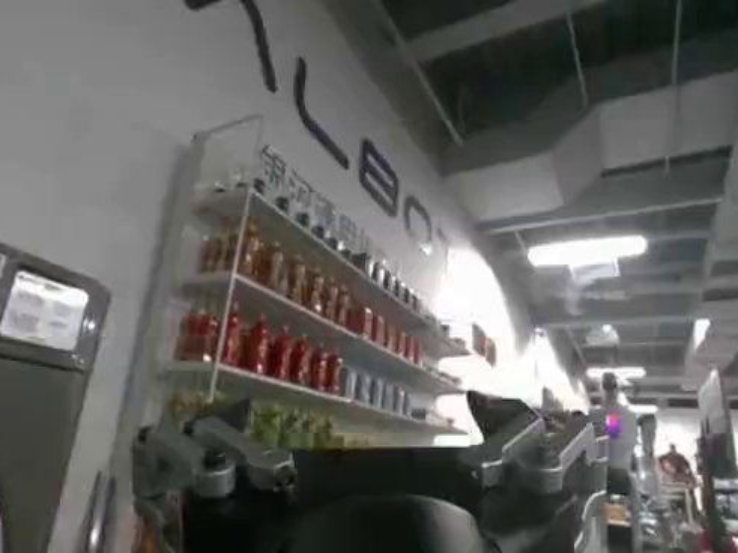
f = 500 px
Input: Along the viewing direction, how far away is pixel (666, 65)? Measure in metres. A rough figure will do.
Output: Roughly 4.2 m from the viewpoint.
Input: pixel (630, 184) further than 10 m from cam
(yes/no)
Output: No
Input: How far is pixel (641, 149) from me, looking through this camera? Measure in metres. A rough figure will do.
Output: It's about 4.8 m away.
